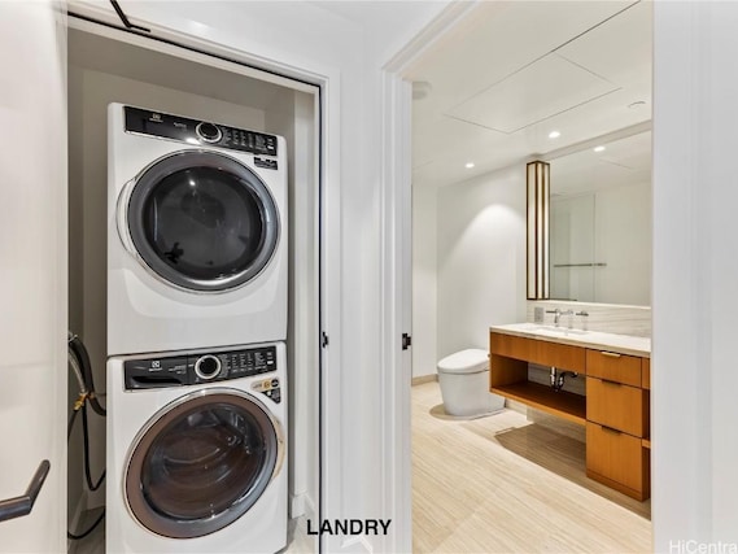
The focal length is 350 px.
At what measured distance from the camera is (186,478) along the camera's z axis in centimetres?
135

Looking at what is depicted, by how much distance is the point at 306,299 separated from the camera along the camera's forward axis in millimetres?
1825

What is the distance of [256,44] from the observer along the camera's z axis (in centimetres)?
128

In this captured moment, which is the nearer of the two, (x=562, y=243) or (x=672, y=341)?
(x=672, y=341)

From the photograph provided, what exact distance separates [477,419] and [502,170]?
230 centimetres

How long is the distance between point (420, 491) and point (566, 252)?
2149 mm

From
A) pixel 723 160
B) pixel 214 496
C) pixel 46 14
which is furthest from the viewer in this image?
pixel 214 496

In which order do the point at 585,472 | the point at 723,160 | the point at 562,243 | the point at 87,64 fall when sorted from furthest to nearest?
the point at 562,243, the point at 585,472, the point at 87,64, the point at 723,160

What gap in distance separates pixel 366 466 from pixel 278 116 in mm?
1867

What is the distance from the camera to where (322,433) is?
1482 millimetres

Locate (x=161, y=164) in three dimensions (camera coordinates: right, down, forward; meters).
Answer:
(-0.76, -0.41, 1.27)

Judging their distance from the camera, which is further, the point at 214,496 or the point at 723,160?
the point at 214,496

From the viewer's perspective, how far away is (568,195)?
2.93 metres

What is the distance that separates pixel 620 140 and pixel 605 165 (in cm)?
25

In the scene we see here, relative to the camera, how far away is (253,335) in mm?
1438

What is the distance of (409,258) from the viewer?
57.6 inches

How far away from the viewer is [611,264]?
266 cm

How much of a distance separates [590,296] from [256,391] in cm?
258

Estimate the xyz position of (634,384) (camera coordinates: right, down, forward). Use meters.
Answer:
(1.44, 0.58, 1.95)

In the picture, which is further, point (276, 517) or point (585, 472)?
point (585, 472)

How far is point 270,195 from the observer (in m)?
1.47

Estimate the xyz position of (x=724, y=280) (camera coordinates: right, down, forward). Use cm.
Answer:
(58, 1, 59)

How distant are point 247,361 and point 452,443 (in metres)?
1.89
